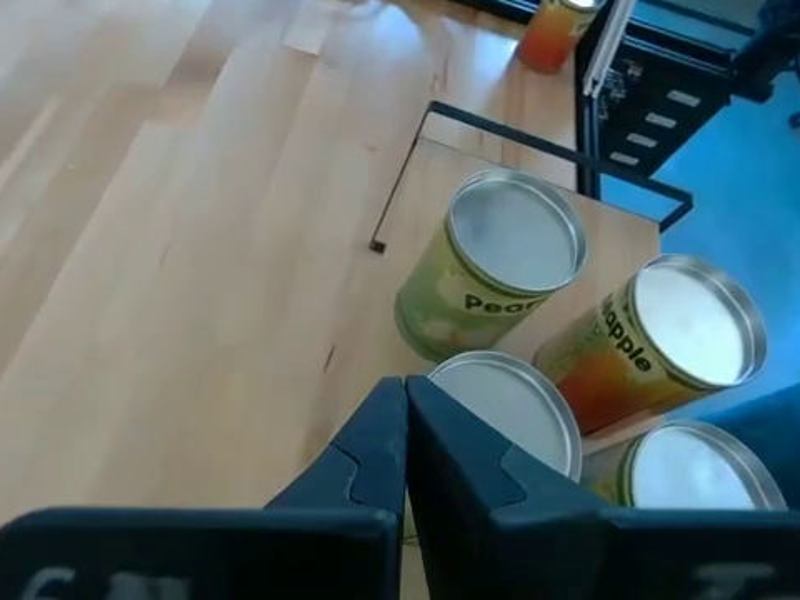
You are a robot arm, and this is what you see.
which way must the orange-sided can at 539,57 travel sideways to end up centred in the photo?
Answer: left
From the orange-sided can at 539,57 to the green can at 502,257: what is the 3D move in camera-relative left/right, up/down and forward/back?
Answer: left: 17.7 cm / down: 29.7 cm / back: 44.6 cm
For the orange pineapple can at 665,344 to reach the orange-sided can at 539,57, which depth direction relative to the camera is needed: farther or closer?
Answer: farther
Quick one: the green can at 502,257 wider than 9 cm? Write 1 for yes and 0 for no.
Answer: 0
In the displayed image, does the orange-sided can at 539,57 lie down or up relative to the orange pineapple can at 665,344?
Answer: up
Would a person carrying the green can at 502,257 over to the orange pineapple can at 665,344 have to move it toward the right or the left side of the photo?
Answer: right
